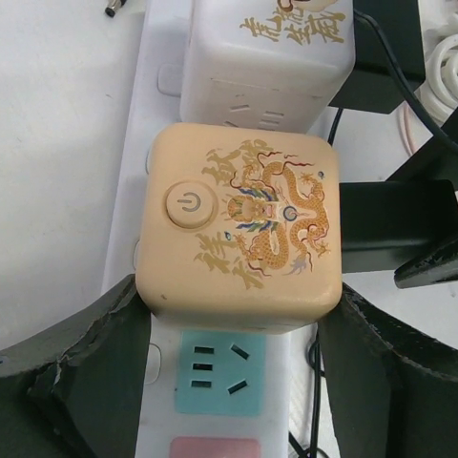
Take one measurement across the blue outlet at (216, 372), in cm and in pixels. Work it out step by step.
True span ≈ 3.5 cm
Edges: (177, 371), (263, 375)
Span in the image = √((263 − 177)² + (375 − 371)²) = 86 px
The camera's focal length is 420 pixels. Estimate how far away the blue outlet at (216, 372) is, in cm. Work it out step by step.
Distance = focal length × true span / span in the image = 420 × 3.5 / 86 = 17.1 cm
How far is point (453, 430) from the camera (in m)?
0.055
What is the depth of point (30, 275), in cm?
18.7
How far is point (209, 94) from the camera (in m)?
0.162
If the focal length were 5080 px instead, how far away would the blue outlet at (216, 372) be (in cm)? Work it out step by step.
Distance = focal length × true span / span in the image = 5080 × 3.5 / 86 = 206.7 cm
